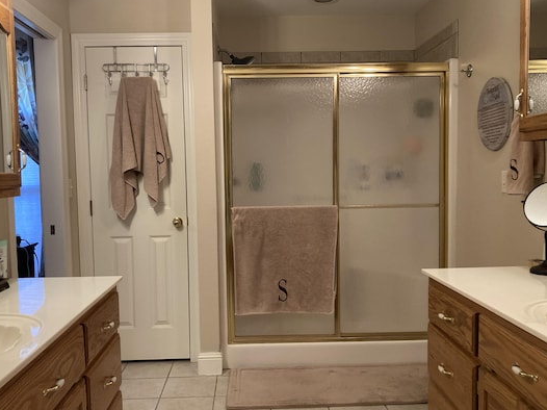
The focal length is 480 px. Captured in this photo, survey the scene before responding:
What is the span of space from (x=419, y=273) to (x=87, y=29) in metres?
2.56

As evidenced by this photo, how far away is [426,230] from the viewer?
9.78 feet

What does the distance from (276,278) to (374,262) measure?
63cm

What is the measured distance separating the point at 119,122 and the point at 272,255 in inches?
48.5

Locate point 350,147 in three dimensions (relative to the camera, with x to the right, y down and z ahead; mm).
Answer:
(475, -353, 2933)

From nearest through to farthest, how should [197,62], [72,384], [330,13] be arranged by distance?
[72,384] → [197,62] → [330,13]

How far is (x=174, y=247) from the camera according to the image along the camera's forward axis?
3.03 metres

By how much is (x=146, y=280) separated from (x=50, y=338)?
1835 mm

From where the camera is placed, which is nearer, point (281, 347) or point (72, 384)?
point (72, 384)

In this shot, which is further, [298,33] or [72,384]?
[298,33]

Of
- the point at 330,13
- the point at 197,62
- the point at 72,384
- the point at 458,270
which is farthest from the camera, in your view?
the point at 330,13

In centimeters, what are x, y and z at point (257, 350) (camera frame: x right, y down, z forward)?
(-10, 91, 297)

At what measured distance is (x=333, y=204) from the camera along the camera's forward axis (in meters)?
2.95

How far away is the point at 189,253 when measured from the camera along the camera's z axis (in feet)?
9.94

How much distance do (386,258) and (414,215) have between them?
32 centimetres

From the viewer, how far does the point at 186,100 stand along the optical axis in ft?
9.76

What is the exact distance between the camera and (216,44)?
3.14m

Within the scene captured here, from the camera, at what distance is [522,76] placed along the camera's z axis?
73.6 inches

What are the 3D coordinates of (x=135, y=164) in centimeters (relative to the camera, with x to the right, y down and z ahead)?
(-83, -24, 287)

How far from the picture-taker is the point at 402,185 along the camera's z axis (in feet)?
9.74

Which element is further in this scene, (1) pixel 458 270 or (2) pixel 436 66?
(2) pixel 436 66

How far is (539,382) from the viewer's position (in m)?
1.19

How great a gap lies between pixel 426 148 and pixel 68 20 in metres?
2.33
